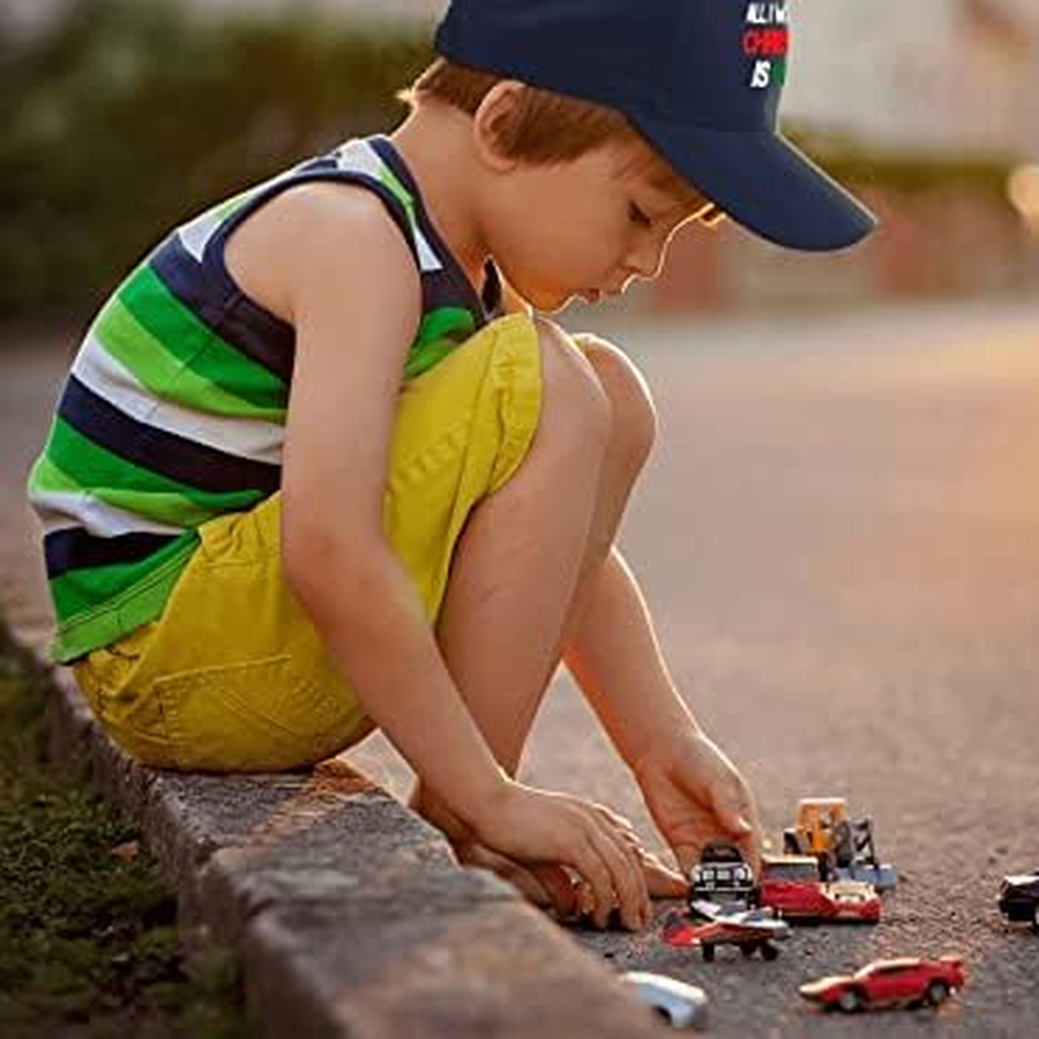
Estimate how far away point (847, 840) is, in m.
3.60
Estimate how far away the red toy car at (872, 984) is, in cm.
291.6
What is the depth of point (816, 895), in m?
3.40
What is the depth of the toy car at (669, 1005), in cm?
273.2
